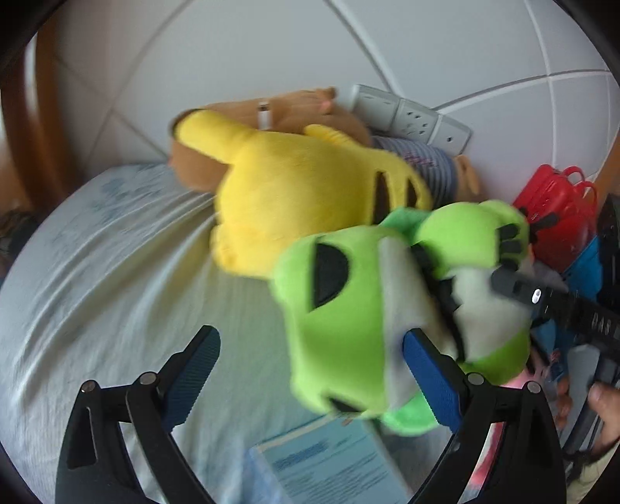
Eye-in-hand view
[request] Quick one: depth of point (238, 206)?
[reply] Maybe 16.8 centimeters.
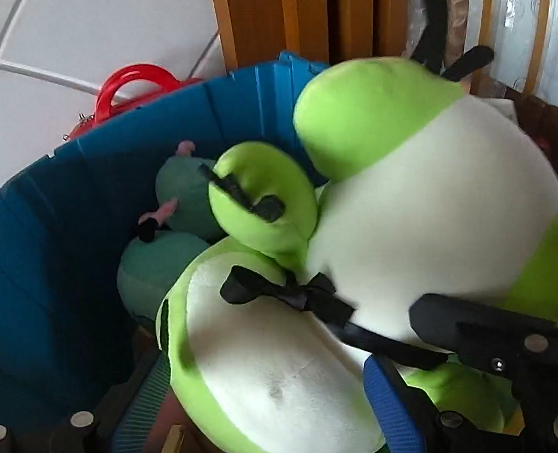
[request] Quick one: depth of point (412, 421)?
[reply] Maybe 6.7 centimeters.
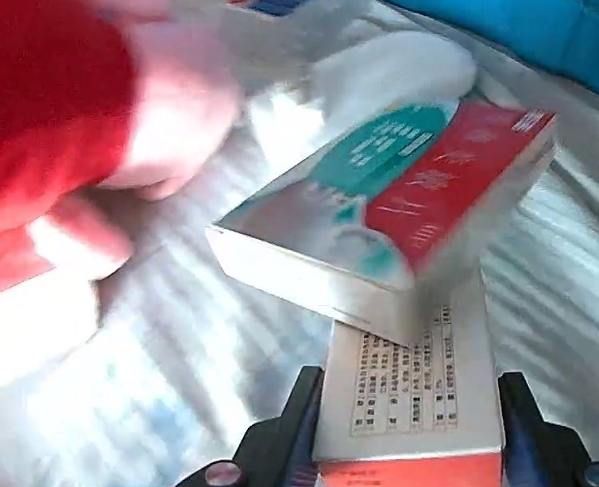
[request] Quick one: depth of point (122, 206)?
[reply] Maybe 22.6 centimeters.
